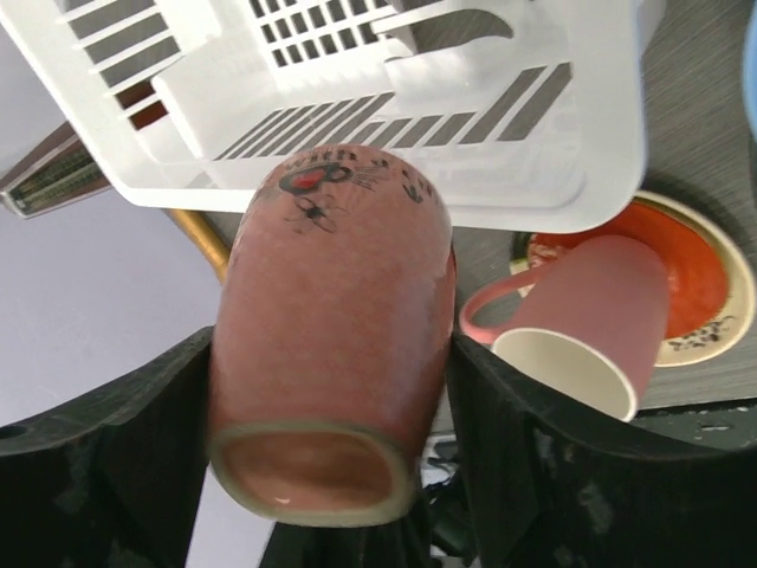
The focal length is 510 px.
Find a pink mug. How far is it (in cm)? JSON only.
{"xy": [580, 336], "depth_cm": 26.0}
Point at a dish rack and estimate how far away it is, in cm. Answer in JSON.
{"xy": [200, 88], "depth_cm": 40.2}
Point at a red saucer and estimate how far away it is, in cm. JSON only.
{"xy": [698, 278], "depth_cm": 30.3}
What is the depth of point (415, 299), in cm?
11.7
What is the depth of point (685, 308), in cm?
32.0
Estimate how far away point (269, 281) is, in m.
0.11
